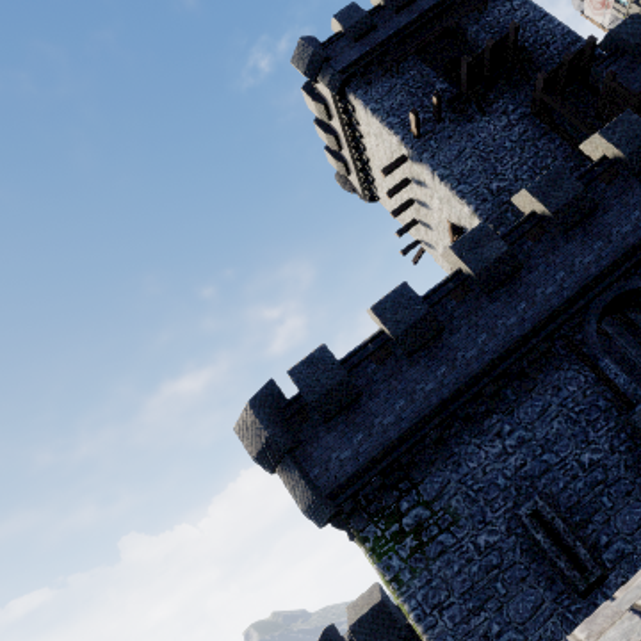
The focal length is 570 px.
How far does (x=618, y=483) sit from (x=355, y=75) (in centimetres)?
2116

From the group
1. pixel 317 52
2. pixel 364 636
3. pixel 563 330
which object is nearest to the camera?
pixel 563 330

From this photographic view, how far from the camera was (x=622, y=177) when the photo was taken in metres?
16.5

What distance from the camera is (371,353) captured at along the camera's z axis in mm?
16551

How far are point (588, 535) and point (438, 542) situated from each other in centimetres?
381

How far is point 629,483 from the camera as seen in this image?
1418 cm

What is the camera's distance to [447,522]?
15022 mm

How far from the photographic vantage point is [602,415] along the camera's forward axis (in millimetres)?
14888

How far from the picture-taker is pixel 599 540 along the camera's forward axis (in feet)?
45.7

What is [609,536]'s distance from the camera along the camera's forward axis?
13910mm

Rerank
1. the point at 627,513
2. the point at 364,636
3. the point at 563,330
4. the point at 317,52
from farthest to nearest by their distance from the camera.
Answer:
the point at 317,52, the point at 364,636, the point at 563,330, the point at 627,513

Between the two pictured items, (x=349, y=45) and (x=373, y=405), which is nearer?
(x=373, y=405)

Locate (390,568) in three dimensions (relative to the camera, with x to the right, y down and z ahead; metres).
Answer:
(1.93, 6.48, 15.07)

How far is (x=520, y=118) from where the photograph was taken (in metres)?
23.9

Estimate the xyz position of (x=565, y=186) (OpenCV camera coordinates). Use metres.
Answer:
(7.44, -4.08, 16.35)

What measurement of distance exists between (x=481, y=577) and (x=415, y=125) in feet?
58.3

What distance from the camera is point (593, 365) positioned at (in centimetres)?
1521

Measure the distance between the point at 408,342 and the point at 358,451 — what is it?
3.31m

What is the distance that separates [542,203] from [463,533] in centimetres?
964

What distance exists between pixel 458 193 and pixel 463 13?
9489mm

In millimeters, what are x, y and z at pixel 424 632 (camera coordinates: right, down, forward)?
(2710, 7847, 14451)

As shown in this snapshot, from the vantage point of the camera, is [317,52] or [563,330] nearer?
[563,330]
